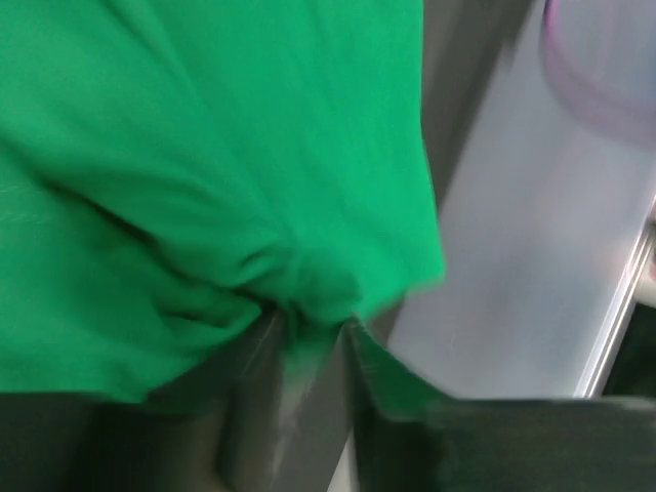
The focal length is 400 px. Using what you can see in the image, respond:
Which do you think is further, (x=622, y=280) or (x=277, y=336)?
(x=622, y=280)

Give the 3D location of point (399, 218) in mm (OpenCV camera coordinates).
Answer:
(31, -15, 193)

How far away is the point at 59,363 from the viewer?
12.1 cm

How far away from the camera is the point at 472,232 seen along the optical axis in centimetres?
28.5

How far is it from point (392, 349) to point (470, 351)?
0.332 feet

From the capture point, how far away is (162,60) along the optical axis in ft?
0.413

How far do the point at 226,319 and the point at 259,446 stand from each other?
6.2 centimetres

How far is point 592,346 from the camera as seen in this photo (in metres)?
0.492

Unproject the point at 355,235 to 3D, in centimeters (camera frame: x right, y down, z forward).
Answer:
(0.9, -0.6, 18.3)

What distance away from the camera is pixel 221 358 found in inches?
3.66

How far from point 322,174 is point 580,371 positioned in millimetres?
474

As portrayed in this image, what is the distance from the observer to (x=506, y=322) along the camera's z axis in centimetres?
35.2

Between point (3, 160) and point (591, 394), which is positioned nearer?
point (3, 160)

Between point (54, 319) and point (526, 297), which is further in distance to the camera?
point (526, 297)

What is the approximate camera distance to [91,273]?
0.129 metres

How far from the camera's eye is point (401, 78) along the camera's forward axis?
0.182m

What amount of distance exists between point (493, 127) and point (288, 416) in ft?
0.738

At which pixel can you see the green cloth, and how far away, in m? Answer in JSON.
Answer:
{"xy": [206, 154], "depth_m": 0.137}
